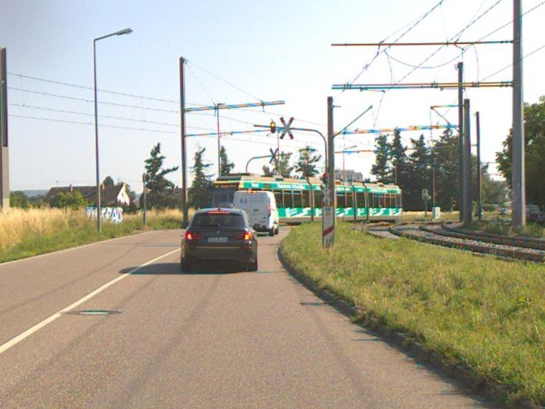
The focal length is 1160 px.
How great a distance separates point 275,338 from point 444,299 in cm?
226

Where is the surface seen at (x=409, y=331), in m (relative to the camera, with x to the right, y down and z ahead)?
(1.56, 1.39, 13.43)

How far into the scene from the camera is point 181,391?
9.66 m

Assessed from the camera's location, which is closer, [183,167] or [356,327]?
[356,327]

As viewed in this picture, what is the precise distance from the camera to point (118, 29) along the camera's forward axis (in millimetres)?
50978

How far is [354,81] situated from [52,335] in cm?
3601

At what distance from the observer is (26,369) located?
10.8 meters

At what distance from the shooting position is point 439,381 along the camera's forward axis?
10300 millimetres

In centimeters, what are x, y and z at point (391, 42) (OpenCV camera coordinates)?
(490, -642, 4867)

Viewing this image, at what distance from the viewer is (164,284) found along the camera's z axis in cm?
2223

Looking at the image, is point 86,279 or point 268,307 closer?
point 268,307

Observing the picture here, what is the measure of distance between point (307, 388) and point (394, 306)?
16.2ft

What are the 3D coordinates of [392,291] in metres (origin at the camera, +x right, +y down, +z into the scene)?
(1.74, 1.21, 17.01)

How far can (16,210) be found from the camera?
42.4m

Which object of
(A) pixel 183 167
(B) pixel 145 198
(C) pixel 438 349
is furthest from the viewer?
(A) pixel 183 167

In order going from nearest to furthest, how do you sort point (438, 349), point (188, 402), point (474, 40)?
point (188, 402)
point (438, 349)
point (474, 40)

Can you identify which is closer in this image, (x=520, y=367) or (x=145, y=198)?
(x=520, y=367)

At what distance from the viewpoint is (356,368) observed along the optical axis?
436 inches

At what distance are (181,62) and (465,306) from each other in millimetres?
65152

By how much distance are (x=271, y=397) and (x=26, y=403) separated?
6.40ft

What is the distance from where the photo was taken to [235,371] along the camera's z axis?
10718 millimetres

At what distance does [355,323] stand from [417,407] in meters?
6.11

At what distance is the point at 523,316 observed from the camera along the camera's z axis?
11798mm
